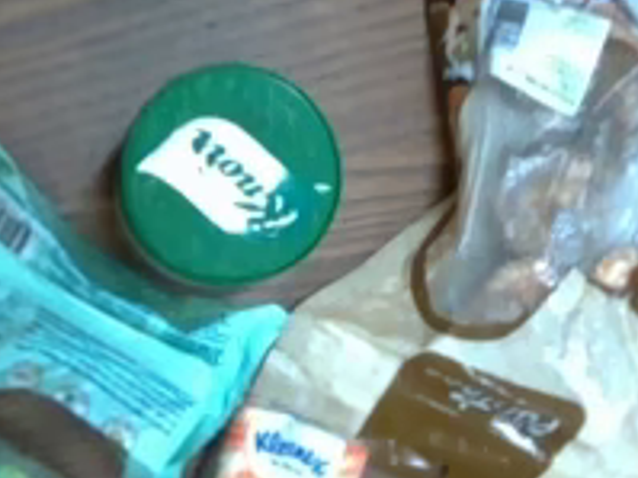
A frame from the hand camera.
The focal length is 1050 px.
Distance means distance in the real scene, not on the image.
Measured point to point, pixel 200,235 and pixel 213,52 are 11.2 centimetres apart.
A string stretched from pixel 193,194 to pixel 527,33 would measure 14.9 centimetres.
The estimated distance from pixel 524,306 to pixel 620,120 is 8.0 centimetres.
The nearer to the camera, of pixel 213,52 and pixel 193,194, is pixel 193,194.
The z-distance from the camera to pixel 331,155 is 31.5 centimetres.
